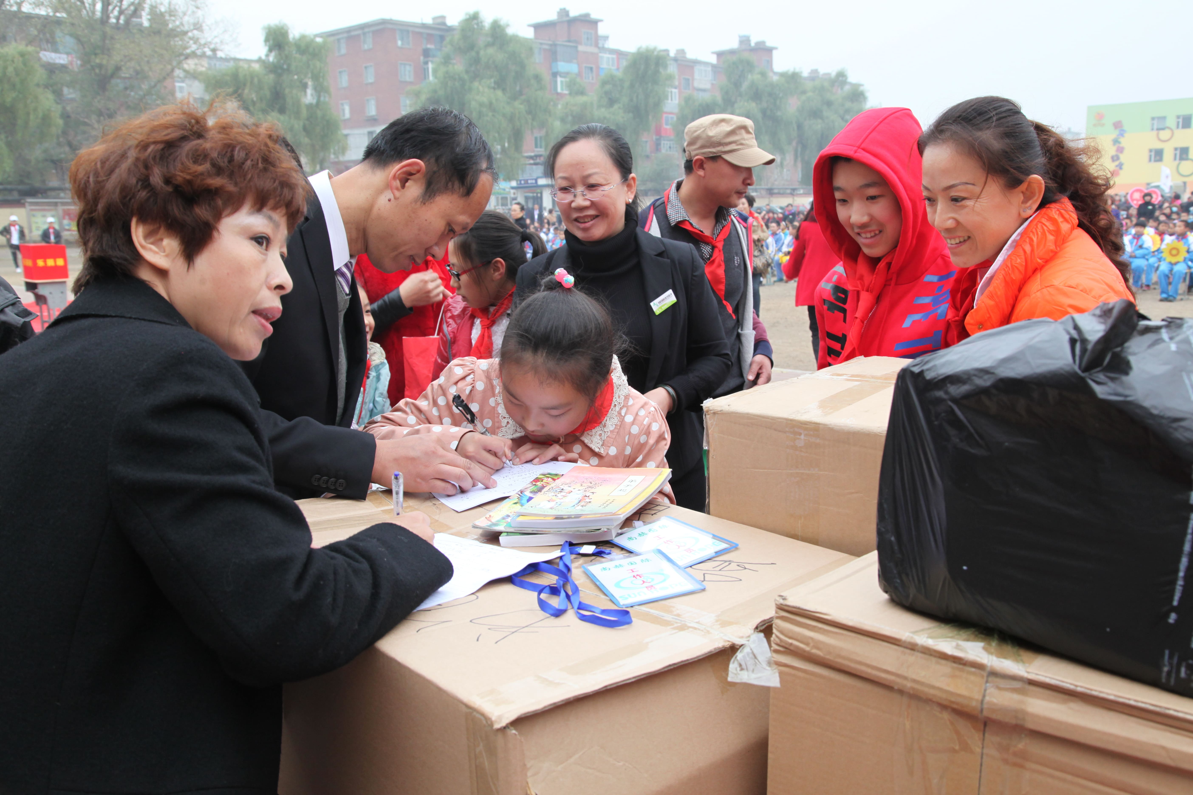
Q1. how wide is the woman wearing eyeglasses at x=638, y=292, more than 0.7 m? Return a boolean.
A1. false

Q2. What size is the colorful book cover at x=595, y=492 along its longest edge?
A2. Probably 0.21 m.

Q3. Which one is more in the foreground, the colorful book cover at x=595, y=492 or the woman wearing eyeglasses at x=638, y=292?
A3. The colorful book cover is the nearer one.

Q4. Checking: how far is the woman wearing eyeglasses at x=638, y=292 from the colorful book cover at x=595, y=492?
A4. 0.83 m or so.

